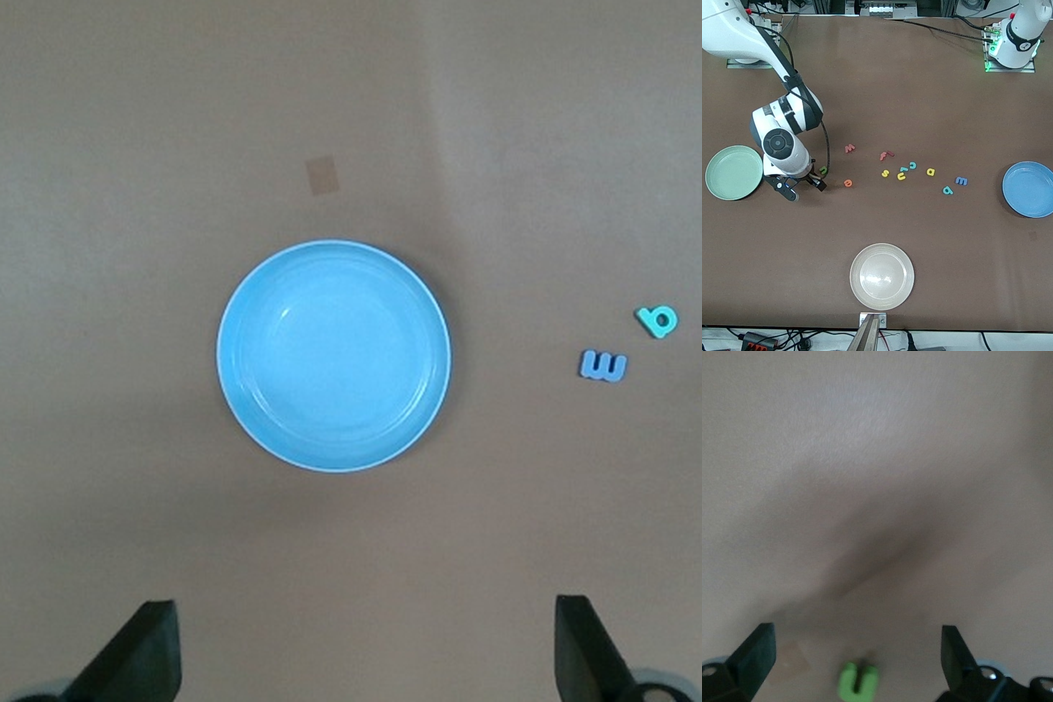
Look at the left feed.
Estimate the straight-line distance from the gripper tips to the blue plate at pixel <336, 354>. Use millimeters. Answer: 403mm
